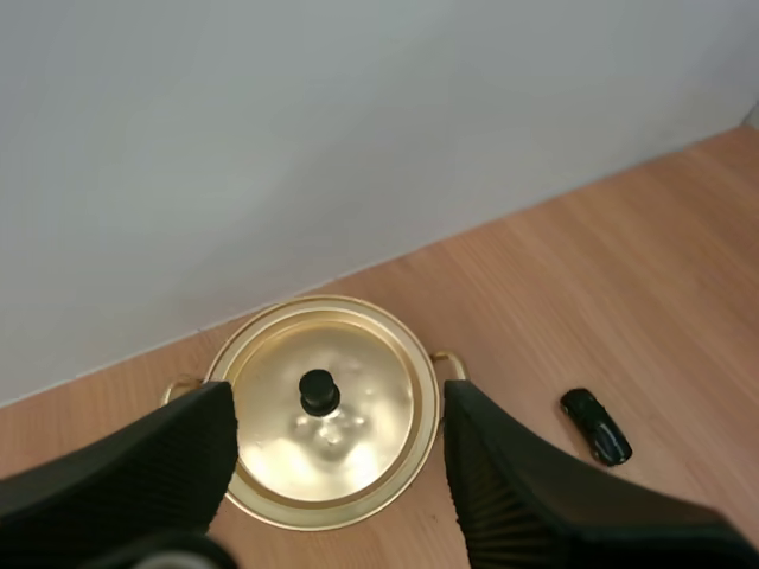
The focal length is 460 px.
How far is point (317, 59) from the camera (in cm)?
27.1
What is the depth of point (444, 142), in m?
0.381
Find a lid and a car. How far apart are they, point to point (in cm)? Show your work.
Lid: at (357, 440), depth: about 31.0 cm
Car: at (595, 424), depth: about 37.5 cm
Offset across the image: about 19.1 cm
Depth offset = 37.5 - 31.0 = 6.5 cm
Total distance = sqrt(offset across the image^2 + depth offset^2) = sqrt(19.1^2 + 6.5^2) = 20.2 cm
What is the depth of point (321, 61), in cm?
27.3
